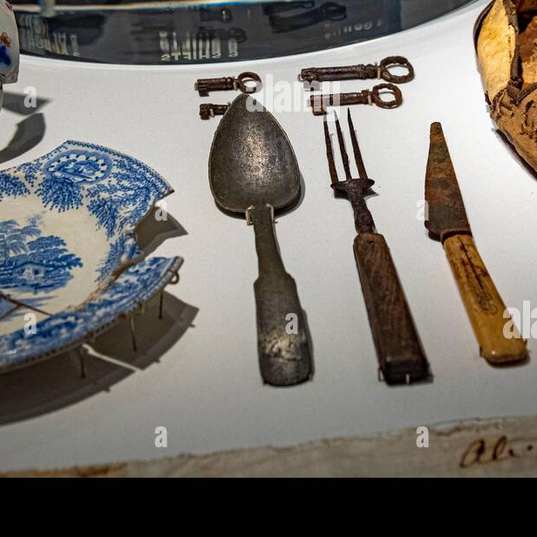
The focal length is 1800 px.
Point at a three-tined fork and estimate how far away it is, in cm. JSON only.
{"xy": [378, 271], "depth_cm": 93.9}
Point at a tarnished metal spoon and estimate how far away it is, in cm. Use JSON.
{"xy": [257, 197], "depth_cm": 100.2}
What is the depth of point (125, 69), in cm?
117.8
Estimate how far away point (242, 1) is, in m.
1.166
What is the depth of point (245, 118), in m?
1.032
